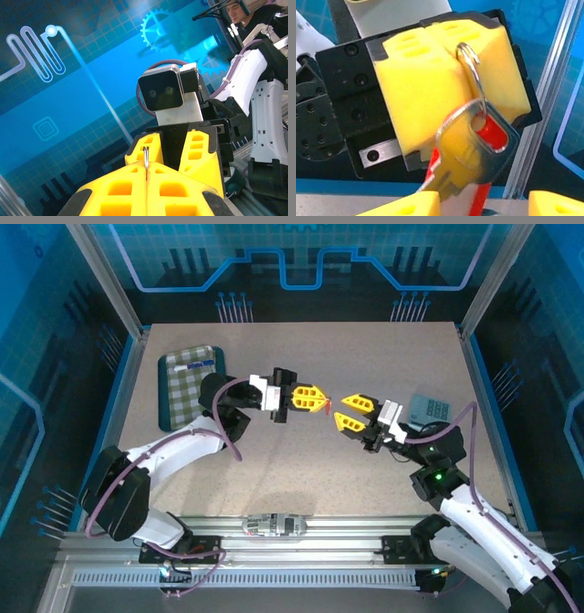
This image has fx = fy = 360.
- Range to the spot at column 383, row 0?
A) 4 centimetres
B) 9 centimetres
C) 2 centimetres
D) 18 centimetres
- D
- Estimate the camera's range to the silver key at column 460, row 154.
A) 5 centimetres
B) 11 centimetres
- B
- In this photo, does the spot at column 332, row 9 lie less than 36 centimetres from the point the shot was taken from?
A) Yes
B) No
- A
